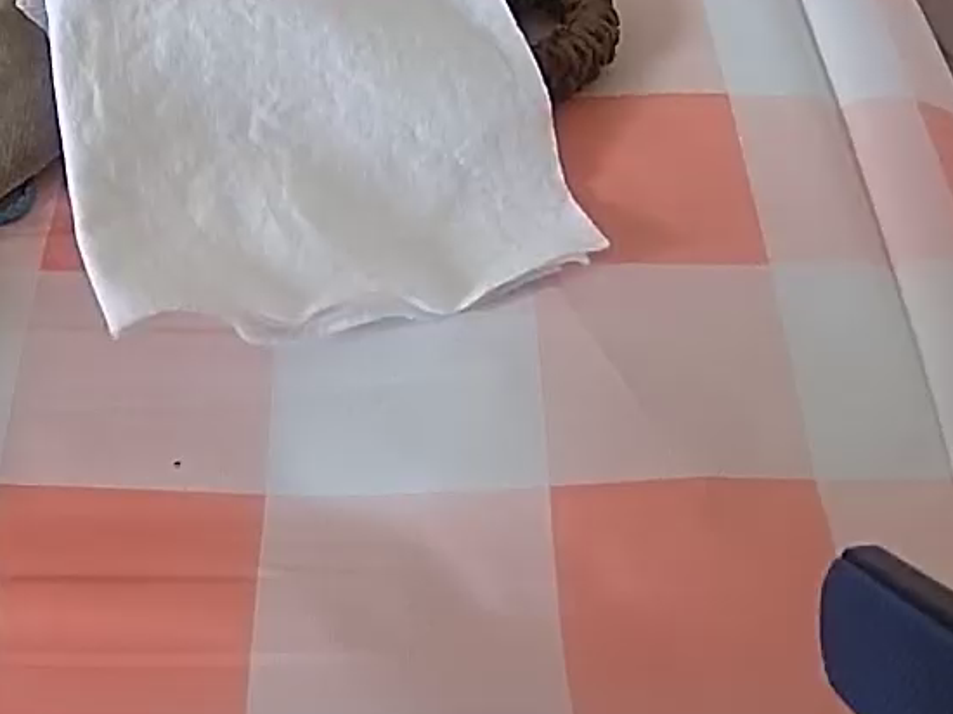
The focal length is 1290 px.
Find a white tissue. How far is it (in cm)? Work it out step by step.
Pixel: (297, 141)
Edge pixels: (65, 156), (546, 95)
Span in pixels = √((546 - 65)² + (156 - 95)²) = 485 px
Real span ≈ 11.3 cm
Depth = focal length × real span / span in pixels = 1290 × 11.3 / 485 = 30.1 cm
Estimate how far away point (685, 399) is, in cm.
26.8
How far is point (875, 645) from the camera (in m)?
0.111
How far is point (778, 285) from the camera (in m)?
0.289
